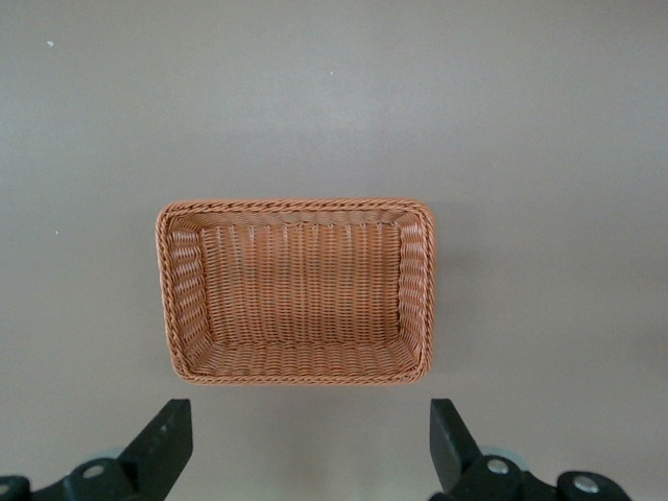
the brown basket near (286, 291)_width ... 23.4 centimetres.
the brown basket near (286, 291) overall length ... 33.5 centimetres.
